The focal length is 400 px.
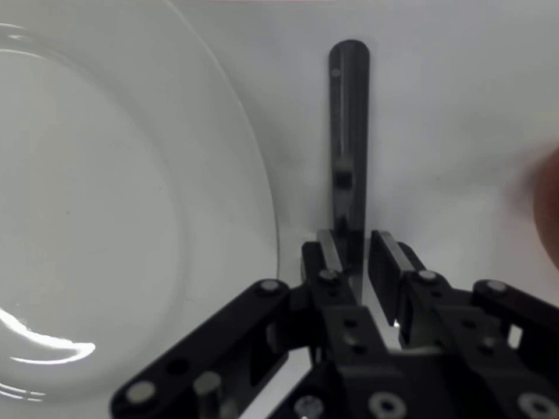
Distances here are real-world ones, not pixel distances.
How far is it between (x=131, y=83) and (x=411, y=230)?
0.444 feet

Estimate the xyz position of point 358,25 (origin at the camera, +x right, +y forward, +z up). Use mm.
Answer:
(32, 161, 74)

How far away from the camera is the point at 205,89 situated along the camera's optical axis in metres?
0.158

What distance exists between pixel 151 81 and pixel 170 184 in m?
0.044

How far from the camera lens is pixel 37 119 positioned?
0.180 m

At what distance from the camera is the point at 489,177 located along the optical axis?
0.541ft

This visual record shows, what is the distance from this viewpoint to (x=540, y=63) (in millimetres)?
154

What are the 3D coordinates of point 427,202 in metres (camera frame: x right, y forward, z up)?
(0.063, 0.170, 0.003)

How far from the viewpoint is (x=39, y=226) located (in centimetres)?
19.2

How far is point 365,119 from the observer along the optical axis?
0.164 meters

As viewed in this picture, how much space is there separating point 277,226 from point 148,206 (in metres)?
0.060

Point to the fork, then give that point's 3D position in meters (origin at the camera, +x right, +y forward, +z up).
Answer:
(349, 116), at (0.028, 0.163, 0.038)

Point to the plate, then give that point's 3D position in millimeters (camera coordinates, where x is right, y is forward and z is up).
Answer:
(232, 204), at (-20, 171, 2)

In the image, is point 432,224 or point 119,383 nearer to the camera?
point 432,224

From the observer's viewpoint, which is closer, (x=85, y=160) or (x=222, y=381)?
(x=222, y=381)

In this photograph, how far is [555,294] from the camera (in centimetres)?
17.0

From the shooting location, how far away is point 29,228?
7.60 inches

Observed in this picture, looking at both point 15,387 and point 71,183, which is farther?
point 15,387

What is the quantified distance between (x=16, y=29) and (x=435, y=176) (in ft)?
0.617
